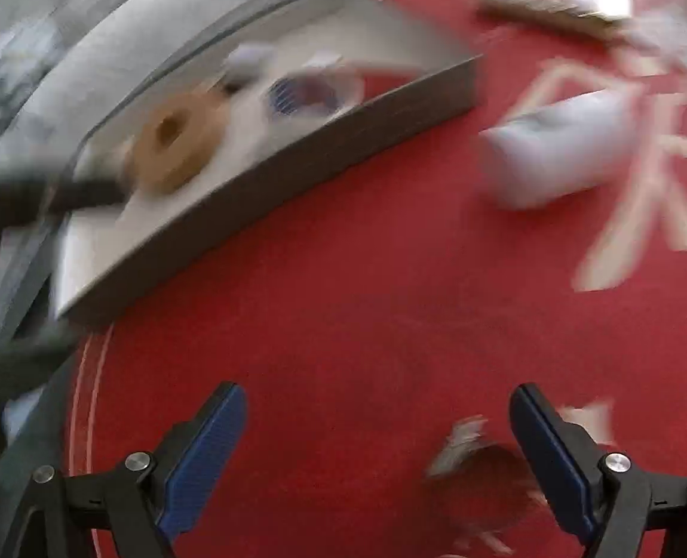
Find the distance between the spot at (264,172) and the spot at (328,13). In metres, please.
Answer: 0.220 metres
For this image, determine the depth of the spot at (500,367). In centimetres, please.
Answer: 12.8 centimetres
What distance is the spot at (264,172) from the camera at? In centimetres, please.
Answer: 17.5 centimetres
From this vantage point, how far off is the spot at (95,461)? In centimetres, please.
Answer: 16.0 centimetres
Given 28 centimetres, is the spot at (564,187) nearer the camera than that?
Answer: Yep
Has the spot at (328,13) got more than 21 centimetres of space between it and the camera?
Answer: Yep
